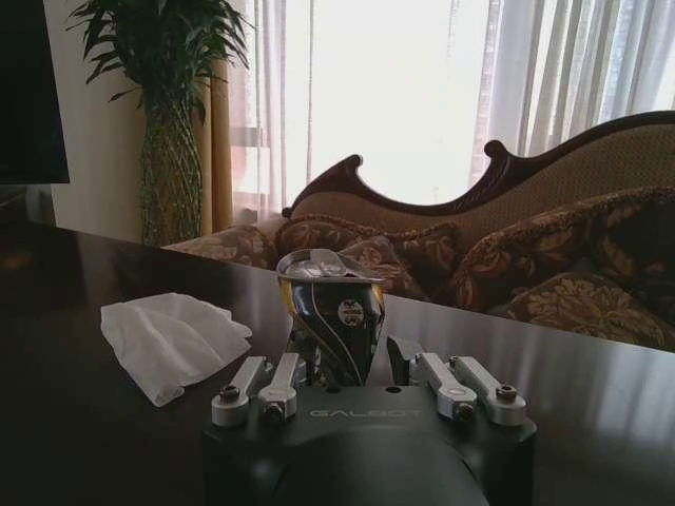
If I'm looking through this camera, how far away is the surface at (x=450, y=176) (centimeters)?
207 cm
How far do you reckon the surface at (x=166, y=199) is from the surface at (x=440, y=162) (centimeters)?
137 cm
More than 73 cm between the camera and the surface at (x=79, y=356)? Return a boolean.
false
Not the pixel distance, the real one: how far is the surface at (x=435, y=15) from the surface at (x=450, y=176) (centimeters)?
76 cm
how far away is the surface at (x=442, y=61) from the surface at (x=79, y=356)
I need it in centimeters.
207 cm
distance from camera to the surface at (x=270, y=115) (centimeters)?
246 cm
